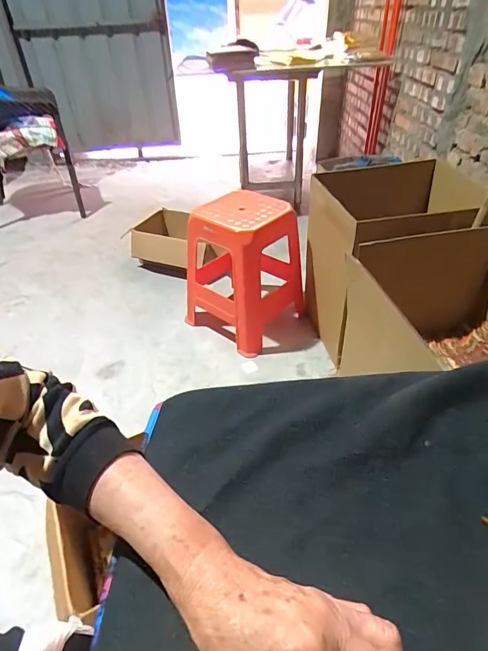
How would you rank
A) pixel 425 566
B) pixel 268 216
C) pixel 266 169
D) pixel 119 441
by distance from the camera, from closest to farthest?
1. pixel 425 566
2. pixel 119 441
3. pixel 268 216
4. pixel 266 169

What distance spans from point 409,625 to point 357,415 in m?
0.174

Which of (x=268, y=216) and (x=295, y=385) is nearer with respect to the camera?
(x=295, y=385)

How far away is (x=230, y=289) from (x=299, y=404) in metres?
1.405

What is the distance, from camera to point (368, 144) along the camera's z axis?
7.845ft

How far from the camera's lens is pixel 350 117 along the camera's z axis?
2554mm

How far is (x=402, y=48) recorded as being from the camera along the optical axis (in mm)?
1605

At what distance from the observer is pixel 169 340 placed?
5.184 feet

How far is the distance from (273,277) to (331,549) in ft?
4.682

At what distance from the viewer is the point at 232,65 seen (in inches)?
63.54

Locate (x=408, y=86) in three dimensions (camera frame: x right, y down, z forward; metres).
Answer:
(0.680, -0.991, 1.667)

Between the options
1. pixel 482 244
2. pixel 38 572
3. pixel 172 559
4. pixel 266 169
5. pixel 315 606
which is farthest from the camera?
pixel 266 169

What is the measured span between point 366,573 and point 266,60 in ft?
6.217

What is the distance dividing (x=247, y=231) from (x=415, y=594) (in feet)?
3.577

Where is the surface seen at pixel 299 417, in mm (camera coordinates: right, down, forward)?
(57, 94, 410)

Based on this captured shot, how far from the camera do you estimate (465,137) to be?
4.510ft

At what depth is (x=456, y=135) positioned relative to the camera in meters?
1.400

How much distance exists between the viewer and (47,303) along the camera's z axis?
176.4cm

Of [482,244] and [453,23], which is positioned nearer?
[482,244]

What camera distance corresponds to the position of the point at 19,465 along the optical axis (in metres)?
0.337

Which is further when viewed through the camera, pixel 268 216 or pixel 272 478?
pixel 268 216

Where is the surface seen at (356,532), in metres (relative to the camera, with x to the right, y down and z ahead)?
(0.092, 0.169, 0.328)

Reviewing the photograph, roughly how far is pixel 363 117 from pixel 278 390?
238.3 centimetres
